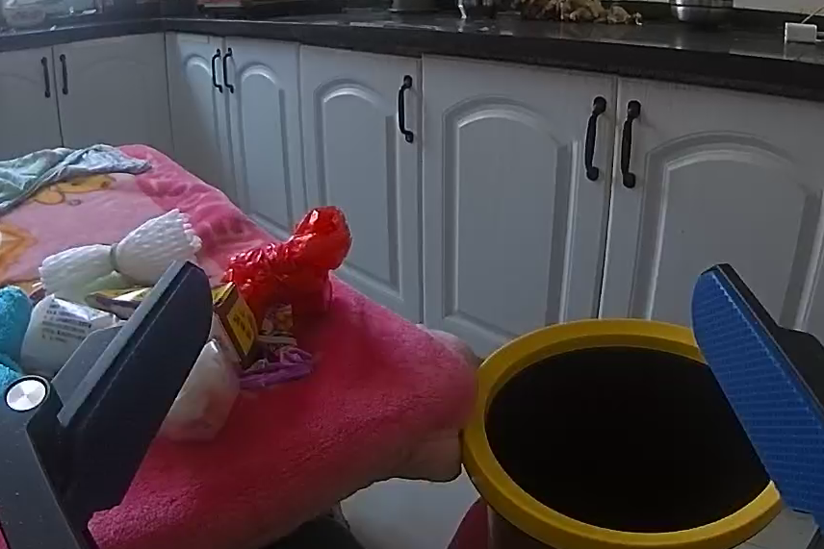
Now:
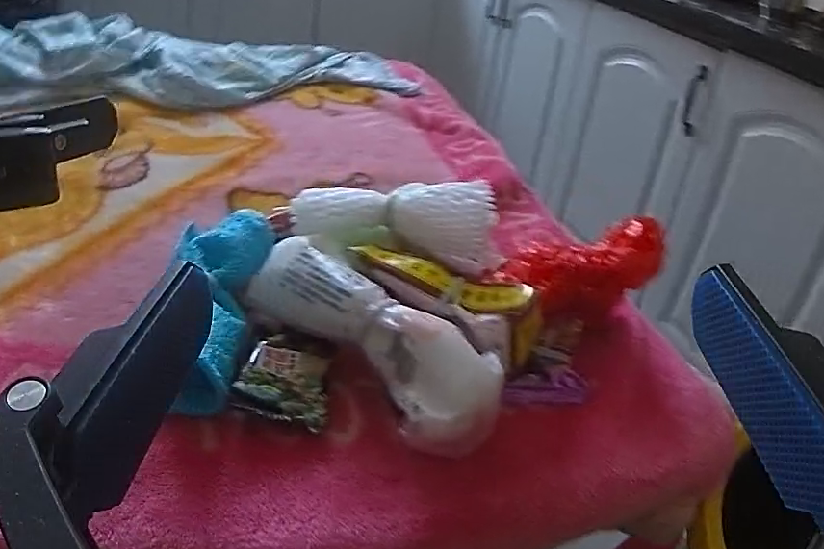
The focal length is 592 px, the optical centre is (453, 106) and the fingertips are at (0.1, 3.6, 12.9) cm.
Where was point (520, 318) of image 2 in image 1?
[226, 310]
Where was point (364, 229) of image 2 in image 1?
[100, 278]
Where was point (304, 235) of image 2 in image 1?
[52, 292]
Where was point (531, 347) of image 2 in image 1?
[254, 337]
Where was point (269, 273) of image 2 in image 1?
[32, 331]
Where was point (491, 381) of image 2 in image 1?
[214, 366]
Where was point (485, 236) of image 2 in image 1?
[193, 257]
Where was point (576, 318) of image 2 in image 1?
[283, 304]
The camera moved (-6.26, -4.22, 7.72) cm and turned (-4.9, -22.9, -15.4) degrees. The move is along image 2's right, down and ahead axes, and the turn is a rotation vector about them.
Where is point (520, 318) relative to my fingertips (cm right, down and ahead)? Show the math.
Match in image 1: (226, 310)
Lens distortion: large, but it has little effect on this depth
Corrected for the turn = (226, 310) rotated by (4.9, 22.9, 15.4) degrees = (438, 211)
Disparity in y = 211 - 318 = -107 px
Pixels from centre = 211 - 106 = 105 px
Depth = (focal length · move down - pixels from centre · move ahead) / disparity = (592 · (-4.22) - 105 · 7.72) / (-107) = (-2498.24 - 810.6) / (-107) = -3308.84 / (-107) = 30.9 cm
Right of the camera ≈ 3.7 cm
Down from the camera ≈ 11.7 cm
Offset = (right, down, depth) - fingertips = (3.7, 11.7, 30.9) - (0.1, 3.6, 12.9) = (3.6, 8.1, 18.0) cm
Between the fingers? no
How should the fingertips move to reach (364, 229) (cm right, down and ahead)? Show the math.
Match in image 1: (100, 278)
Lens distortion: too large to triangulate
Depth by eye ≈ 38.3 cm
Right of the camera ≈ -5.9 cm
Down from the camera ≈ 8.1 cm
Offset = (right, down, depth) - fingertips = (-5.9, 8.1, 38.3) - (0.1, 3.6, 12.9) = (-6.0, 4.5, 25.4) cm
Between the fingers? no
